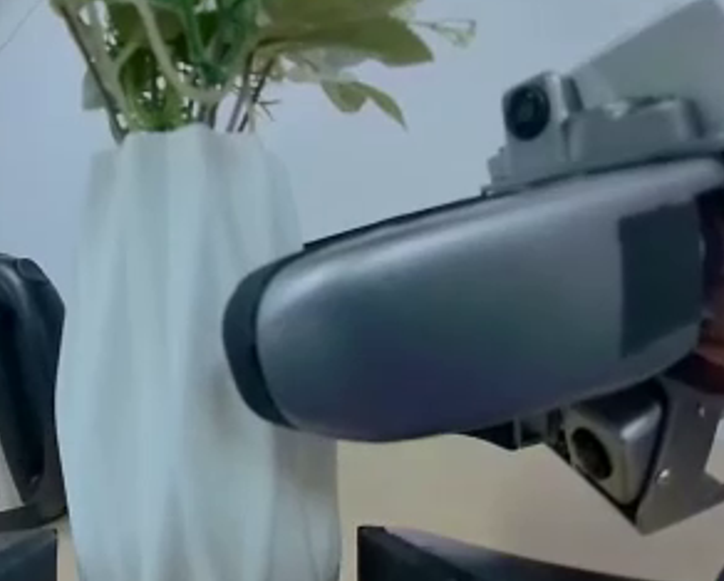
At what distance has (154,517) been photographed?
0.049 meters

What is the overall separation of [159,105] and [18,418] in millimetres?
224

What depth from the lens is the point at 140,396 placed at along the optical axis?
0.180 ft

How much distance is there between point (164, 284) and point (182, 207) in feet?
0.051

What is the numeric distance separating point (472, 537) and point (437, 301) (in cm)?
22.4

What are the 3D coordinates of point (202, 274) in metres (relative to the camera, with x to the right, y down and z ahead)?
(-0.028, -0.004, 0.064)

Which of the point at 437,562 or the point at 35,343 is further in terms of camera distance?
the point at 35,343

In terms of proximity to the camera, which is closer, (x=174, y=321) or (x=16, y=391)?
(x=174, y=321)

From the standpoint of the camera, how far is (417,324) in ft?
0.158

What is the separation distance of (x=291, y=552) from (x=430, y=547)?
1.14 inches

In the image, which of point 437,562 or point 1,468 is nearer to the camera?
point 437,562

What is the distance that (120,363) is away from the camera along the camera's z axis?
55 mm

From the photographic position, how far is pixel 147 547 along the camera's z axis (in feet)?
0.155

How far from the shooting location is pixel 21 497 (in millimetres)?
146

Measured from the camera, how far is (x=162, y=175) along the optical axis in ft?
0.210

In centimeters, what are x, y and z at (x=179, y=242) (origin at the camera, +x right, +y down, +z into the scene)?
(-3.2, -1.0, 6.3)

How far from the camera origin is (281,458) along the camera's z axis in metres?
0.062

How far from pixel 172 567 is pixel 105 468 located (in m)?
0.022

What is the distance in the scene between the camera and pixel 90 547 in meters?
0.046

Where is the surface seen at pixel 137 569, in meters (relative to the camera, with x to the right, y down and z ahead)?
(-0.036, 0.050, 0.046)

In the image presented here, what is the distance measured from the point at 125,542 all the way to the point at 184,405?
0.094ft
